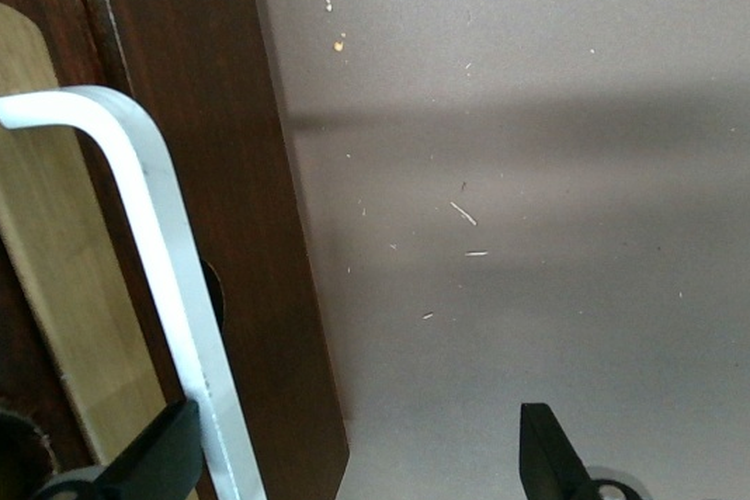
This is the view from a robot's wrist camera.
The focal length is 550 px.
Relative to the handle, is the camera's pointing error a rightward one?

yes

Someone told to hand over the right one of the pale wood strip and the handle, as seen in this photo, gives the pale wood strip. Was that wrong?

yes

